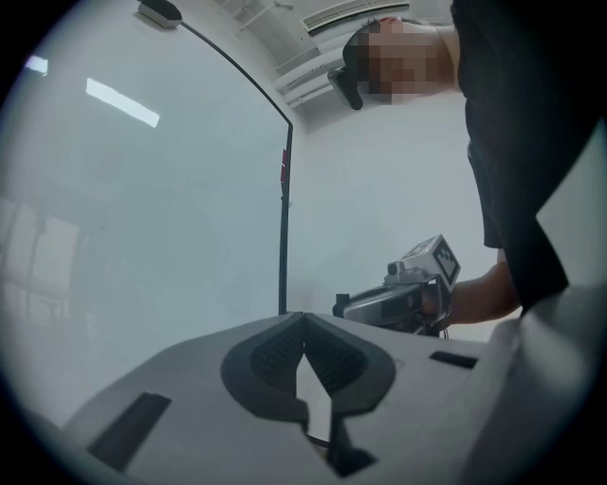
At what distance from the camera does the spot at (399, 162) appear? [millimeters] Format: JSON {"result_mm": 718}
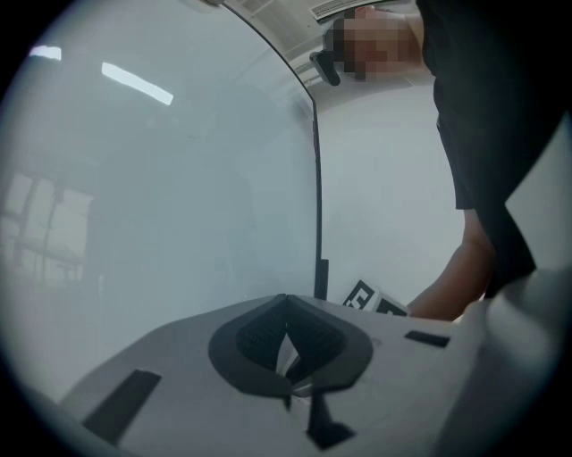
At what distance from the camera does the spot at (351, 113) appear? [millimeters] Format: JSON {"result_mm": 898}
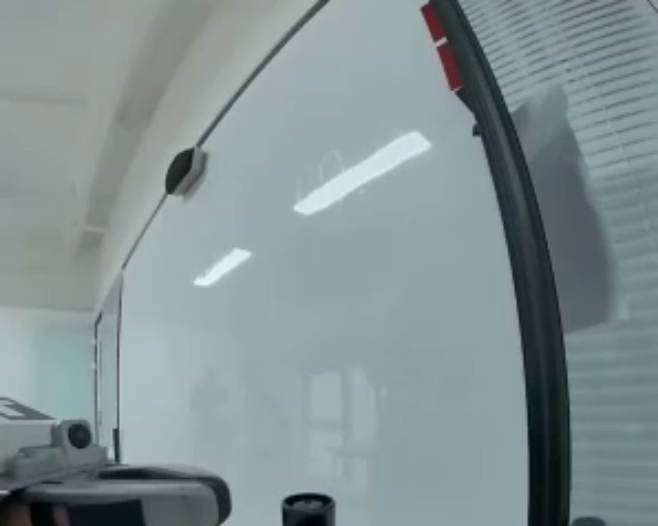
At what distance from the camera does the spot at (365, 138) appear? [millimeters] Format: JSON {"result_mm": 309}
